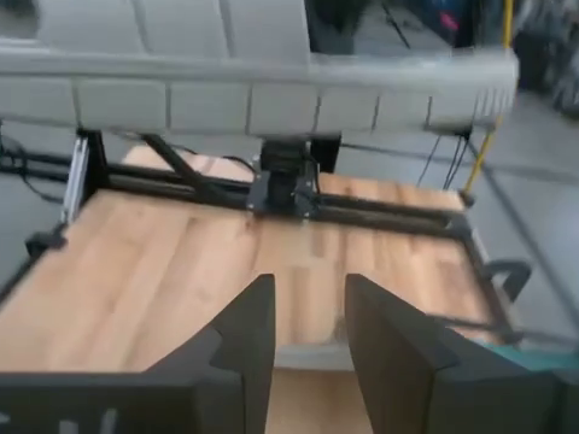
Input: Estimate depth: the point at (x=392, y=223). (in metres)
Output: I'd estimate 0.782 metres.
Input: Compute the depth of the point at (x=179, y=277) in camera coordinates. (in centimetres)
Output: I'd estimate 61.7 centimetres.
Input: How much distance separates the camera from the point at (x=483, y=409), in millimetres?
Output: I'd say 49 millimetres.
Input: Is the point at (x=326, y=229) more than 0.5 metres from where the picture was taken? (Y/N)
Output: Y.
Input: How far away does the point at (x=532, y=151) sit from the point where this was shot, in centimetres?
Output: Roughly 346.2 centimetres.
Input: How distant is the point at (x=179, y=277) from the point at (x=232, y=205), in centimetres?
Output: I get 20.5 centimetres.
